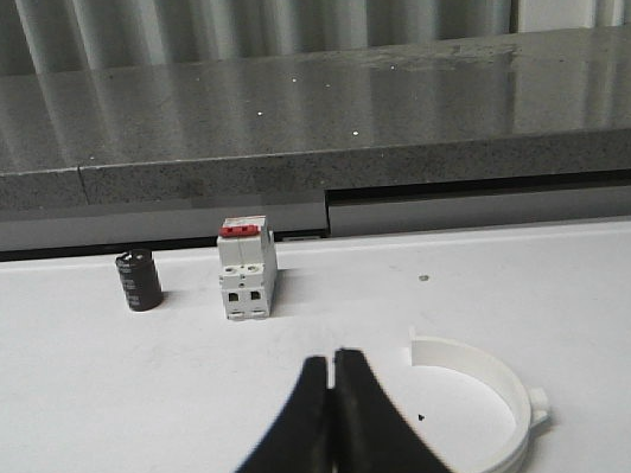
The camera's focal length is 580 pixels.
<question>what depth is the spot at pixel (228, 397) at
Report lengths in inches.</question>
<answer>15.5 inches</answer>
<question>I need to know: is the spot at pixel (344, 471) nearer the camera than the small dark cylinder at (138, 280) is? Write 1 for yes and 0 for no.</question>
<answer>1</answer>
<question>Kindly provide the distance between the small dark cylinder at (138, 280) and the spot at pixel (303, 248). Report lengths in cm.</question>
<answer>16.3 centimetres</answer>
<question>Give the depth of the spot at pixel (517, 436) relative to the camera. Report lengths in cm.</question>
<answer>31.1 centimetres</answer>
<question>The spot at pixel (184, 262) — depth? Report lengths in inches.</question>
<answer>22.7 inches</answer>
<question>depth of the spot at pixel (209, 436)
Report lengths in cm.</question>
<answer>36.3 centimetres</answer>
